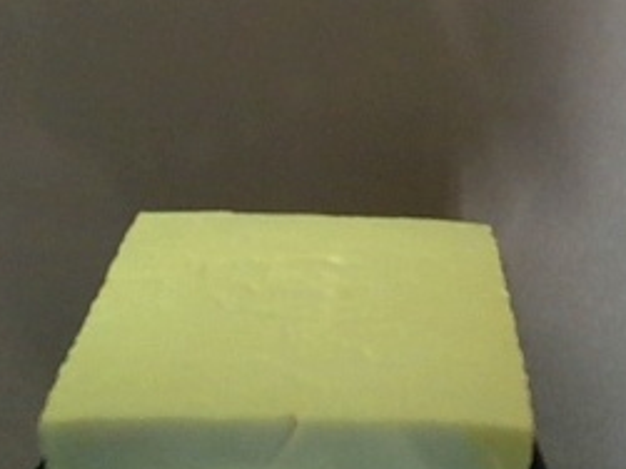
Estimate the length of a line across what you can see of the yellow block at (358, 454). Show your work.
True span ≈ 5.9 cm
Edges: (43, 454), (529, 454)
Apparent span = 529 - 43 = 486 px
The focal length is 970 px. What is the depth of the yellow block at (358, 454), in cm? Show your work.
Depth = focal length * true span / apparent span = 970 * 5.9 / 486 = 11.8 cm
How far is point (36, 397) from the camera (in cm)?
23.7
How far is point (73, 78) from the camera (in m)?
0.20
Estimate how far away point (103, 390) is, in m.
0.12
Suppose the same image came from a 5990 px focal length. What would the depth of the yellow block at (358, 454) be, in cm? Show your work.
Depth = focal length * true span / apparent span = 5990 * 5.9 / 486 = 72.7 cm
